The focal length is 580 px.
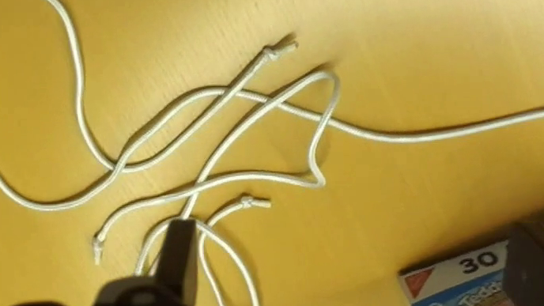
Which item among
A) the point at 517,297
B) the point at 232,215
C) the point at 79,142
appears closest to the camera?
the point at 517,297

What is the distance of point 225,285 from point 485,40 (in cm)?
31.3

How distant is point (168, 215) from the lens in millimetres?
514

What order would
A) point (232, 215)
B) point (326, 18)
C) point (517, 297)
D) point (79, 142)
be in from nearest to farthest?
point (517, 297) < point (326, 18) < point (79, 142) < point (232, 215)

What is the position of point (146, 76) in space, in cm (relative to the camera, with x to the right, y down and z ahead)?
(-10.0, -6.1, 45.9)

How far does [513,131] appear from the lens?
493mm

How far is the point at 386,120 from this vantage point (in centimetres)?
48.4

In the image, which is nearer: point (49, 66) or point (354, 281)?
point (49, 66)

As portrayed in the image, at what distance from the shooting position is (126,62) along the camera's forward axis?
17.84 inches

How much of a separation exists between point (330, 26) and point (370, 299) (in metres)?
0.269

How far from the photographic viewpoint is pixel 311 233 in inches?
20.82

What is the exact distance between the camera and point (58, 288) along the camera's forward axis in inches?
21.41

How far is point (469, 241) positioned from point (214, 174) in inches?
9.49

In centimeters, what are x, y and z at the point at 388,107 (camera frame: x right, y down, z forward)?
(9.5, -3.7, 47.9)

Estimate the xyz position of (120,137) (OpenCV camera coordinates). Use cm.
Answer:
(-12.7, -1.3, 48.0)

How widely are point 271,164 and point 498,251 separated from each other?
0.219m

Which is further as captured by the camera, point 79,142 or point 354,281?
point 354,281

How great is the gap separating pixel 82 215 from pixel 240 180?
14.6 cm

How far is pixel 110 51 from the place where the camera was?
0.449 meters

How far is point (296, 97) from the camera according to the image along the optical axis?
0.472m

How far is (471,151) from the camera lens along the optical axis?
1.637 feet

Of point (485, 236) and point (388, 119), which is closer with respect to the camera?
point (388, 119)

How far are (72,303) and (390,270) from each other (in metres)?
0.306
